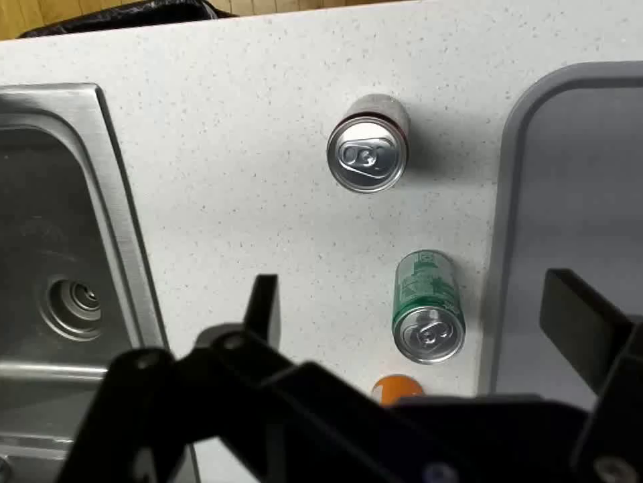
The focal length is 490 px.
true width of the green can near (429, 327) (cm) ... 5.3
